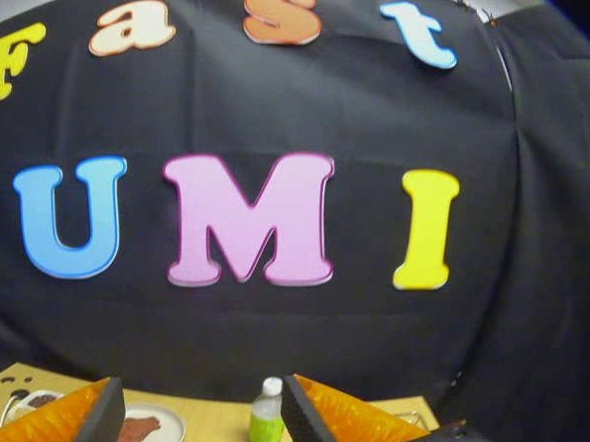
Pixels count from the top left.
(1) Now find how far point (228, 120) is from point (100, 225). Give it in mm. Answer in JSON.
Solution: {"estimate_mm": 405}
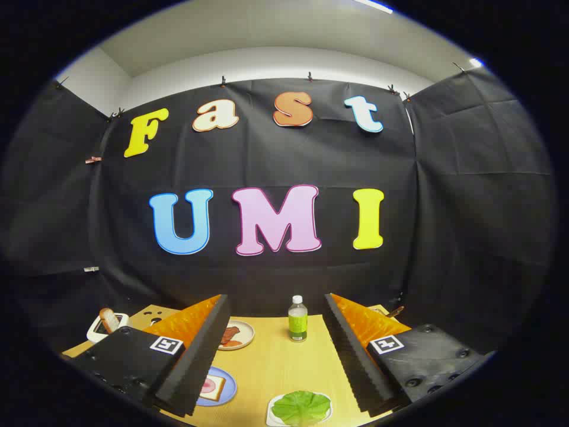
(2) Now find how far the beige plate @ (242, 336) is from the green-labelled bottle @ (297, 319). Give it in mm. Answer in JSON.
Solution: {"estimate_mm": 239}
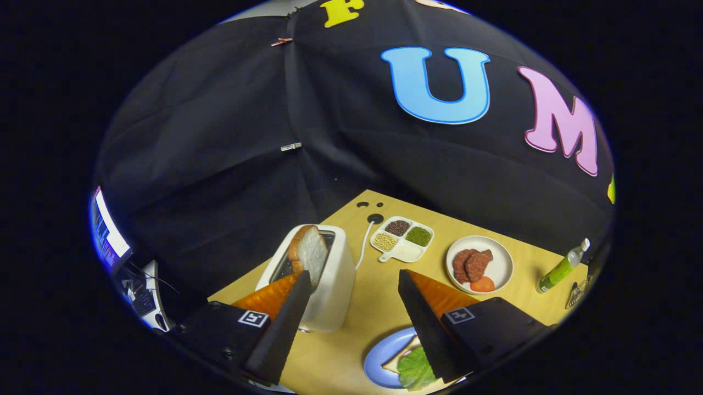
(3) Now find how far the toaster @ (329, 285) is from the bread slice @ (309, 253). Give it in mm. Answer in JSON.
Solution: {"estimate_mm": 62}
